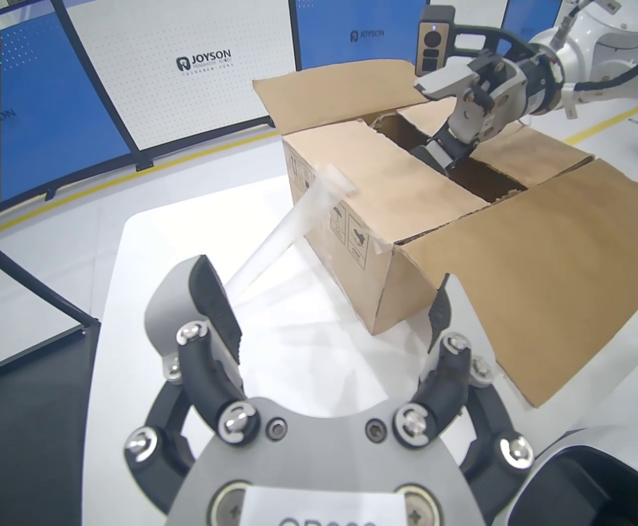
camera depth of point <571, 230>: 6.9 in
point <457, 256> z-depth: 6.4 in
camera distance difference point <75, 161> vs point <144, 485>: 63.0 in
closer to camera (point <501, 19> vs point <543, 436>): point <543, 436>
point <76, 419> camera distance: 16.7 in
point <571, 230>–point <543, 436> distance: 8.4 in
